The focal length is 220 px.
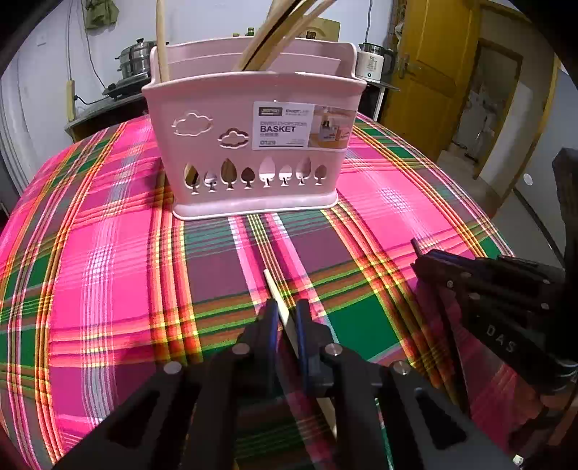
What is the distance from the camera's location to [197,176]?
144 millimetres

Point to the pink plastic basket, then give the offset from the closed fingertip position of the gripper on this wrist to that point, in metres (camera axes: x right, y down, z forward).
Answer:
(252, 108), offset (-0.019, -0.117, -0.019)

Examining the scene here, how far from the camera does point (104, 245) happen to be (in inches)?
5.53

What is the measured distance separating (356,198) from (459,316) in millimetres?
138

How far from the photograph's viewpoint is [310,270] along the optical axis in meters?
0.144

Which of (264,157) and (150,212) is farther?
(150,212)

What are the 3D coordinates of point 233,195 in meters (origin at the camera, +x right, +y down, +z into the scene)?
(-0.040, -0.040, 0.162)

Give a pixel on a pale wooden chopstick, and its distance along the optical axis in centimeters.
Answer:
(276, 293), 13.2 centimeters

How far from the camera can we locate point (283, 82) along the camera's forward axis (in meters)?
0.100

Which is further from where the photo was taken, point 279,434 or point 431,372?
point 431,372

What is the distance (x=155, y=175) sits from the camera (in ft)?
0.658

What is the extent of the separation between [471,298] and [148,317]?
18.5 cm

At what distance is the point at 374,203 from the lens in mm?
194

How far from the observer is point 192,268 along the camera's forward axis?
0.137 meters

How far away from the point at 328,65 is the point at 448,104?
1861 mm

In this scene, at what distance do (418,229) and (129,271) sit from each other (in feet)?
0.792

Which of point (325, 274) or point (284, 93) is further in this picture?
point (325, 274)

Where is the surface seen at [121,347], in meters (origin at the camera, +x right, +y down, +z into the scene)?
(-0.099, 0.060, 0.097)

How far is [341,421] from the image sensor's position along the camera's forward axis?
4.7cm
